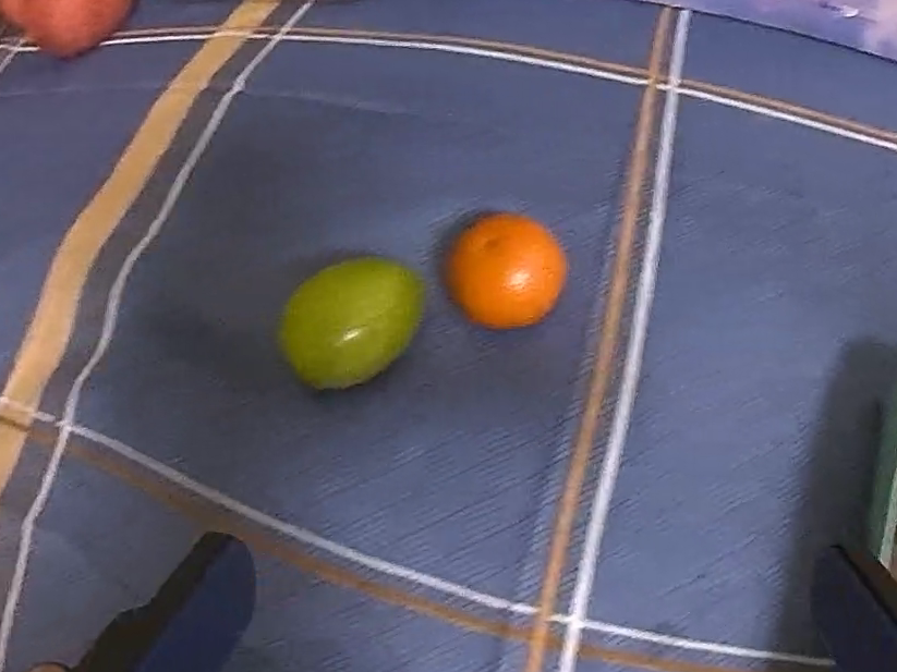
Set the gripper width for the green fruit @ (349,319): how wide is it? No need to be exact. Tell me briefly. Probably around 51mm.
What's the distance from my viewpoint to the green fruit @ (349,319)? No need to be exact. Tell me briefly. Looks like 203mm.
